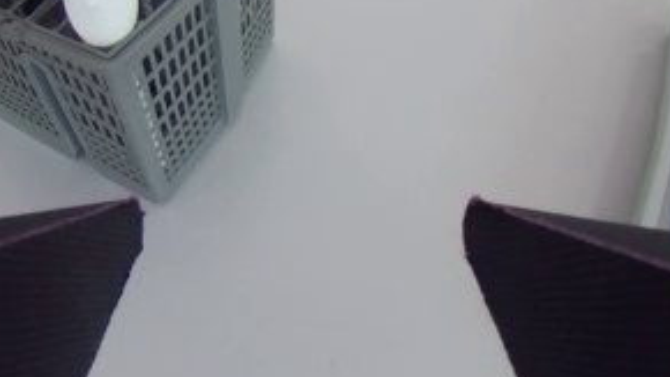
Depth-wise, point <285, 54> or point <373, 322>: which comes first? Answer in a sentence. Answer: Of point <373, 322> and point <285, 54>, the one nearer the lens is point <373, 322>.
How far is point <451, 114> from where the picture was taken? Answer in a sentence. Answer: Judging by eye, point <451, 114> is 0.326 meters from the camera.
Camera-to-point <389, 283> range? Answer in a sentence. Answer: The scene depth at point <389, 283> is 0.270 meters.
